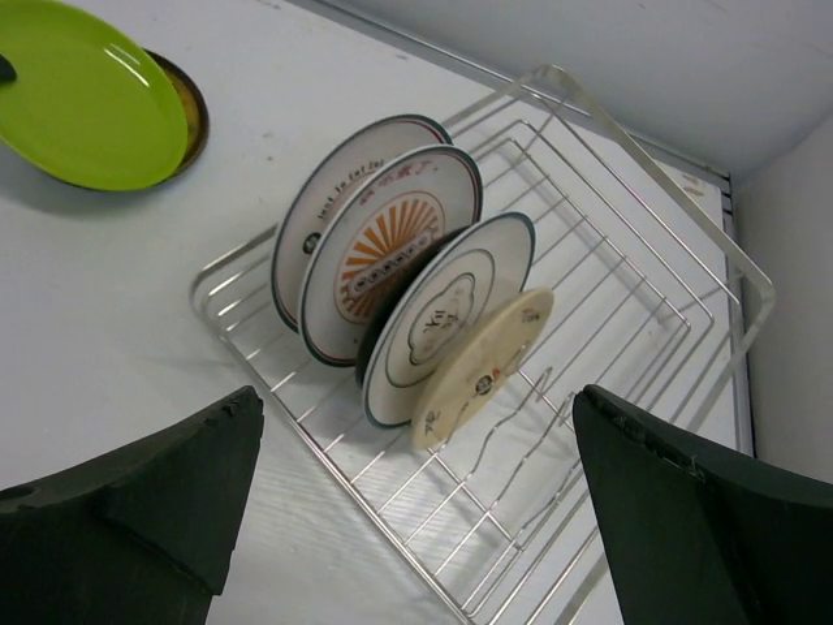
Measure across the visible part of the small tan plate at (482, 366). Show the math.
Real span ~ 14.3 cm
Opposite edges: (413, 437), (550, 289)
Span in pixels = sqrt((550 - 413)**2 + (437 - 289)**2) = 202 px
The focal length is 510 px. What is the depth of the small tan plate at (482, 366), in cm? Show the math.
Depth = focal length * real span / span in pixels = 510 * 14.3 / 202 = 36.1 cm
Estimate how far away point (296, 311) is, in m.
0.332
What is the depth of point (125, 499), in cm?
8.0
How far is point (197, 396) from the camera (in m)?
0.372
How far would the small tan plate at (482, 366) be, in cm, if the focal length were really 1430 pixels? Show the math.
Depth = focal length * real span / span in pixels = 1430 * 14.3 / 202 = 101.2 cm
